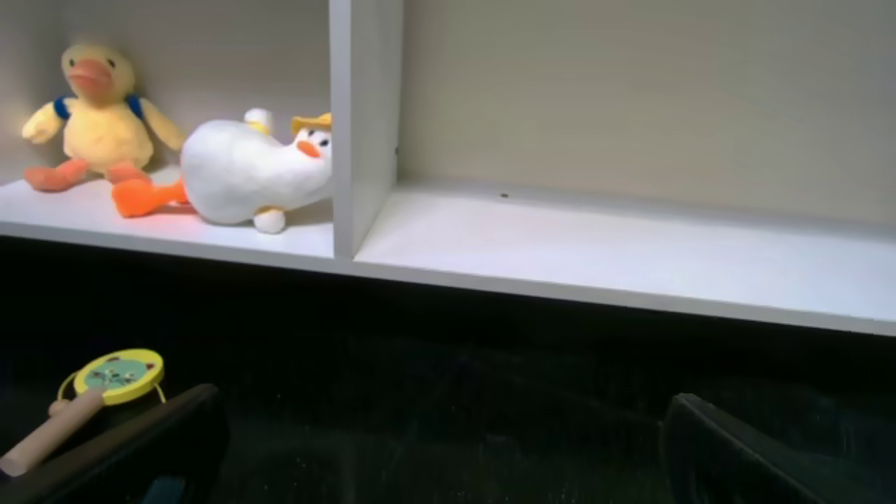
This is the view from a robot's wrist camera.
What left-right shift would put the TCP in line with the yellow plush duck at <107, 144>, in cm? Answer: left 30.4
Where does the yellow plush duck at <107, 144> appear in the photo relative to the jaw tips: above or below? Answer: above
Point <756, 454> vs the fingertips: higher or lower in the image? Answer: lower
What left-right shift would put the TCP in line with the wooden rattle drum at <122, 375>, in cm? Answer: left 22.2
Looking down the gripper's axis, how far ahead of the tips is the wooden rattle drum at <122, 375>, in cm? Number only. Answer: 12.2
